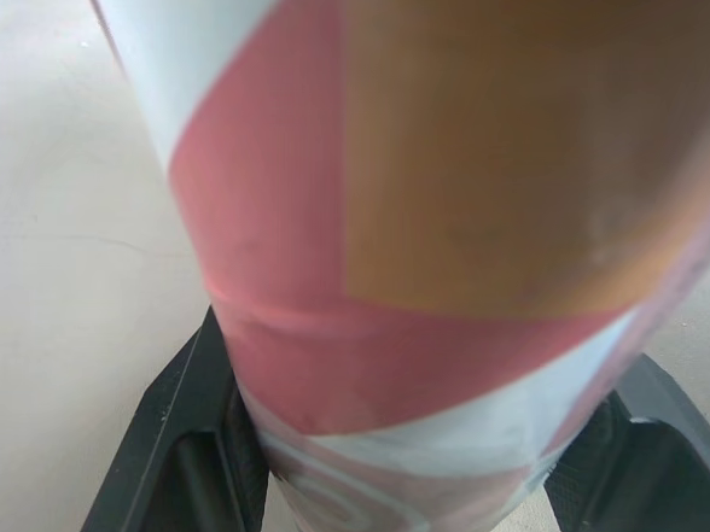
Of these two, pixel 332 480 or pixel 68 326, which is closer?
pixel 332 480

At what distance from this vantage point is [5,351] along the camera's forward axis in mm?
108

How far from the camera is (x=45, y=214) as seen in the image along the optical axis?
0.433 ft

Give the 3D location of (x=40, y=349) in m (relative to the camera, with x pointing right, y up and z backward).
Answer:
(-0.074, -0.020, -0.109)

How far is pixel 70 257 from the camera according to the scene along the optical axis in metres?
0.124

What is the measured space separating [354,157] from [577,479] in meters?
0.055

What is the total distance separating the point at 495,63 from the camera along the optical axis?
0.141 ft

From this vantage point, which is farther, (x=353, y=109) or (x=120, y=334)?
(x=120, y=334)

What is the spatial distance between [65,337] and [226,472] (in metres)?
0.073

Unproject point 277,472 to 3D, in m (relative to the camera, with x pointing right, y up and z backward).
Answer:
(-0.012, -0.031, -0.071)

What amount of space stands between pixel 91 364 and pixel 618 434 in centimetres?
10.6

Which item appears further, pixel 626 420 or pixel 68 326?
pixel 68 326

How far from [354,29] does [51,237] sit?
0.392 ft

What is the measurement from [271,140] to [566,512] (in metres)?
0.068

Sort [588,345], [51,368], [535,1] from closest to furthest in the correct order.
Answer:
[535,1] < [588,345] < [51,368]

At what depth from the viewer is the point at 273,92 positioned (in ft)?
0.156

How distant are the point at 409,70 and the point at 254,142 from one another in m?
0.018

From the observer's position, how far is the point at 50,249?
0.125 m

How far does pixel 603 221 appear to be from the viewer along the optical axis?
4.9cm

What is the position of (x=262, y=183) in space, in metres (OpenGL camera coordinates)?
(-0.010, 0.009, -0.052)

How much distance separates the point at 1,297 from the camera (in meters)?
0.116

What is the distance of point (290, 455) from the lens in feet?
0.209

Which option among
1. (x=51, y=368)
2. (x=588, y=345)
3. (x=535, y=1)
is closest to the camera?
(x=535, y=1)
